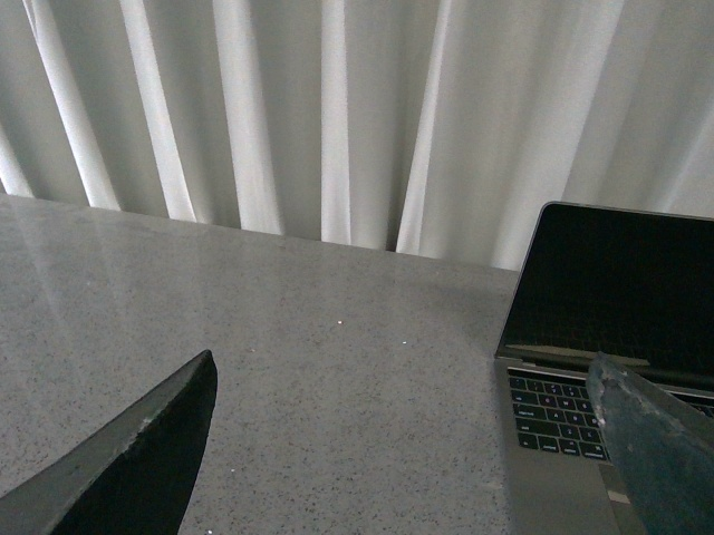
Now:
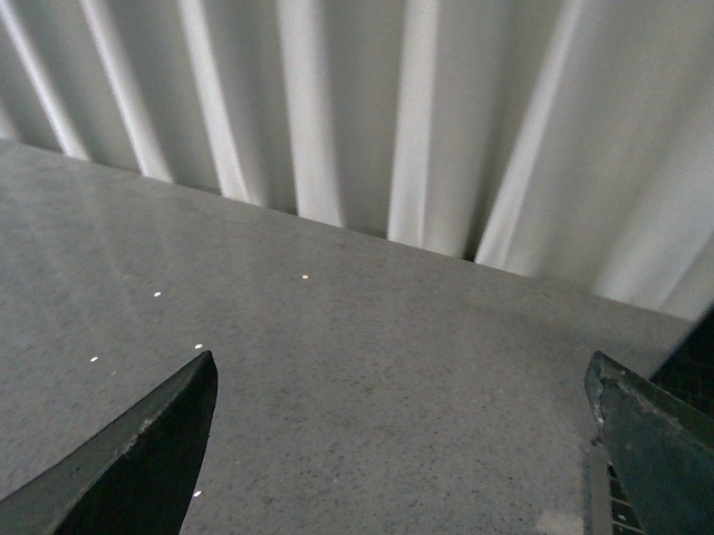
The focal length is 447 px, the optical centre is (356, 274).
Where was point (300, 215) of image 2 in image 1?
[244, 228]
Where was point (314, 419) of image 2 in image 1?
[276, 366]
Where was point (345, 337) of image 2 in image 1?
[294, 309]
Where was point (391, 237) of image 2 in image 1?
[324, 239]
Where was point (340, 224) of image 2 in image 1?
[280, 232]
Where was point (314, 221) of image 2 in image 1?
[256, 231]
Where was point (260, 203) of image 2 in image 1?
[206, 221]
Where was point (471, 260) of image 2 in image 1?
[392, 250]
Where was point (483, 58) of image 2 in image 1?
[383, 84]
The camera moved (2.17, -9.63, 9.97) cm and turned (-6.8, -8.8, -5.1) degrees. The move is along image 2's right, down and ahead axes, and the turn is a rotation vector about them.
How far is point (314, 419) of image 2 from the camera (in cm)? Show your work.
Same point in image 1: (276, 366)
Lens distortion: small
With the camera's turn undone = (276, 366) rotated by (6.8, 8.8, 5.1) degrees = (341, 307)
Disparity in y = 307 - 419 = -112 px
Pixels from centre = 307 - 274 = 33 px
Depth = (focal length * move down - pixels from centre * move ahead) / disparity = (447 * (-9.63) - 33 * 9.97) / (-112) = (-4304.61 - 329.01) / (-112) = -4633.62 / (-112) = 41.4 cm
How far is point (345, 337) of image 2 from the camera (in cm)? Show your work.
Same point in image 1: (294, 309)
Lens distortion: small
With the camera's turn undone = (294, 309) rotated by (6.8, 8.8, 5.1) degrees = (363, 253)
Disparity in y = 253 - 337 = -84 px
Pixels from centre = 253 - 274 = -21 px
Depth = (focal length * move down - pixels from centre * move ahead) / disparity = (447 * (-9.63) - (-21) * 9.97) / (-84) = (-4304.61 - (-209.37)) / (-84) = -4095.24 / (-84) = 48.8 cm
